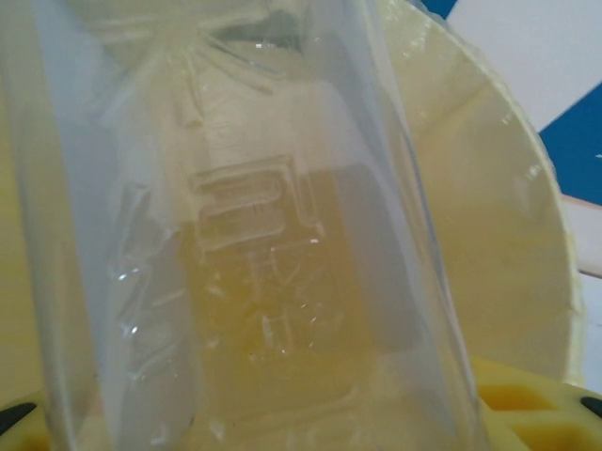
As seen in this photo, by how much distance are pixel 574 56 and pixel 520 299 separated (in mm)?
202

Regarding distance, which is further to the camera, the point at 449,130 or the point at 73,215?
the point at 449,130

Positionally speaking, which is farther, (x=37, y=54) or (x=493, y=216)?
(x=493, y=216)

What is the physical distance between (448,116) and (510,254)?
74 mm

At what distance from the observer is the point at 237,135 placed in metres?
0.124

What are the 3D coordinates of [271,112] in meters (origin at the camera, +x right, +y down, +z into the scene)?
(-0.010, -0.038, 0.126)

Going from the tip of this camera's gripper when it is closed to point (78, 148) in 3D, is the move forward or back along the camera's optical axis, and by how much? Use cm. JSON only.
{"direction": "forward", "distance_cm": 2.3}

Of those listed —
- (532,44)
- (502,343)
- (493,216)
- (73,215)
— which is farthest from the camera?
(532,44)

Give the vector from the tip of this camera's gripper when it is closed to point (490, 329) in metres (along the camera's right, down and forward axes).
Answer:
(0.080, 0.010, 0.066)

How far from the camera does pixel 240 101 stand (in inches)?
4.96

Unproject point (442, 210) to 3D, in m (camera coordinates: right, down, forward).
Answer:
(0.075, -0.007, 0.196)

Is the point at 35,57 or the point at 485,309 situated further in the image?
the point at 485,309

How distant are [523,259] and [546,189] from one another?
0.031m

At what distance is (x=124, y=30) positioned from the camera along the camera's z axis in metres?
0.121

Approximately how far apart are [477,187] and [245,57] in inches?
4.82

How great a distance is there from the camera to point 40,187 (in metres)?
0.113

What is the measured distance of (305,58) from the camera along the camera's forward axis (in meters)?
0.128

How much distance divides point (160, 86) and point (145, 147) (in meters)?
0.022

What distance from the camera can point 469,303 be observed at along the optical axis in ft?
0.572

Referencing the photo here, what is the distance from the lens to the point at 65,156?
11.5 centimetres

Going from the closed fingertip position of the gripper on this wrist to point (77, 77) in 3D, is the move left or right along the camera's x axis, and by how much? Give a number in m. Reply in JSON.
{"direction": "left", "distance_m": 0.074}

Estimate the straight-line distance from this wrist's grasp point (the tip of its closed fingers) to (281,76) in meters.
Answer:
0.093

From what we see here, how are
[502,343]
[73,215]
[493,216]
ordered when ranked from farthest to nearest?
[493,216], [502,343], [73,215]

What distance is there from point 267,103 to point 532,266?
0.409ft

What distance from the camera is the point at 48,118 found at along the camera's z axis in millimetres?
115

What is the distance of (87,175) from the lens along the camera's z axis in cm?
11.6

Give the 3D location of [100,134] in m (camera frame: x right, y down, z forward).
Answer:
(-0.065, -0.029, 0.119)
